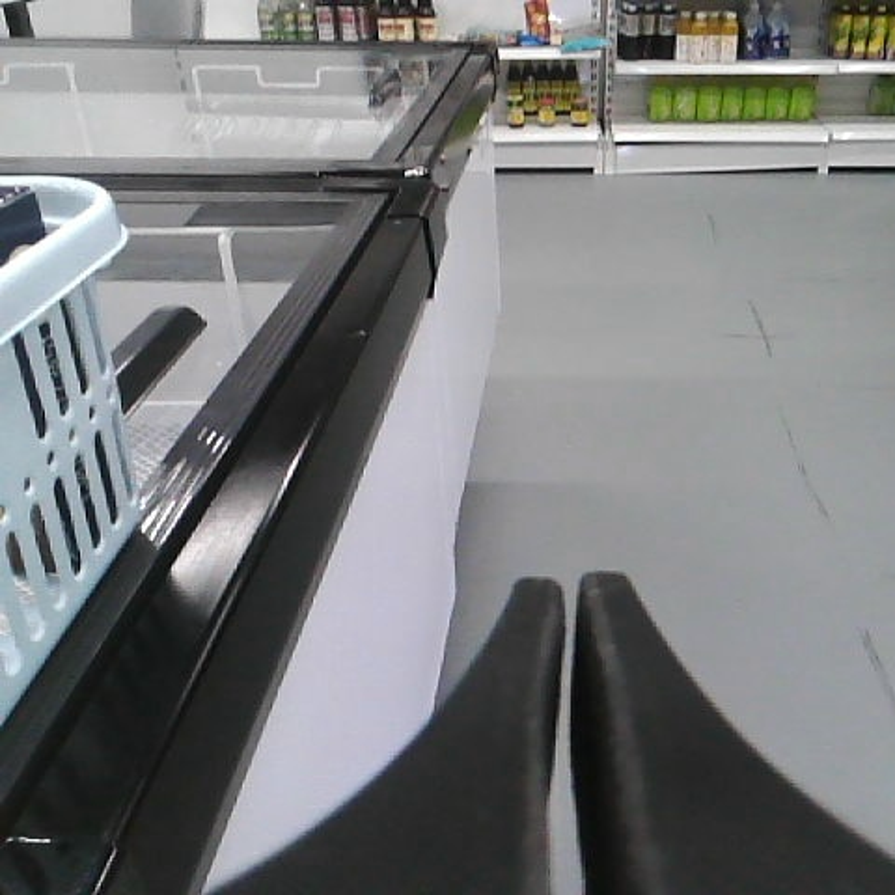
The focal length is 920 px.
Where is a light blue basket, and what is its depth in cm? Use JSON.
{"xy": [68, 502], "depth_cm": 35.5}
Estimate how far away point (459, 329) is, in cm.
125.3
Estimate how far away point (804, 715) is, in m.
1.390
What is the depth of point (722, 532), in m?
1.771
